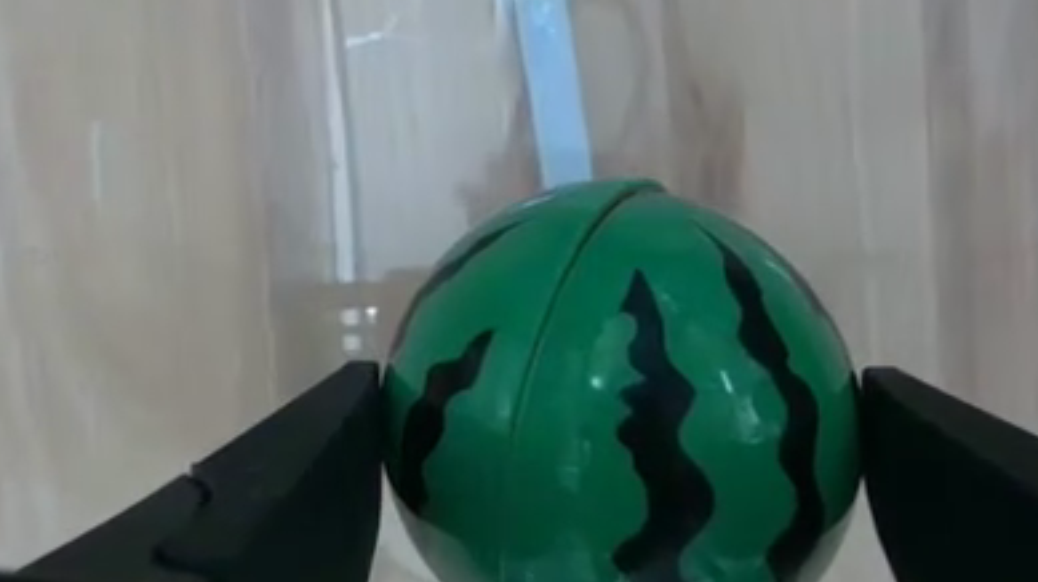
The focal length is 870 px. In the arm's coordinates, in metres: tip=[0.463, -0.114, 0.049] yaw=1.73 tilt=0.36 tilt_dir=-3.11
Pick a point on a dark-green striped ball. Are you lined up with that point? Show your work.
Dark-green striped ball: pixel (620, 455)
Where the gripper would land: (641, 414)
Offset right in the picture ~ -0.005 m
Offset up in the picture ~ 0.000 m
Picture right, in the arm's axes = (cos(yaw), sin(yaw)) = (cos(1.73), sin(1.73)) = (-0.159, 0.987)
Picture up, in the arm's axes = (-sin(yaw), cos(yaw)) = (-0.987, -0.159)
Move = offset right * picture right + offset up * picture up = -0.005 * (-0.159, 0.987) + 0.000 * (-0.987, -0.159) = (0.001, -0.005) m
Target = tip + move = (0.463, -0.114) + (0.001, -0.005) = (0.464, -0.119) m
Length of the move = sqrt(0.001**2 + (-0.005)**2) = 0.005 m
Lined up (within 0.02 m)? 0.005 < 0.02, so yes
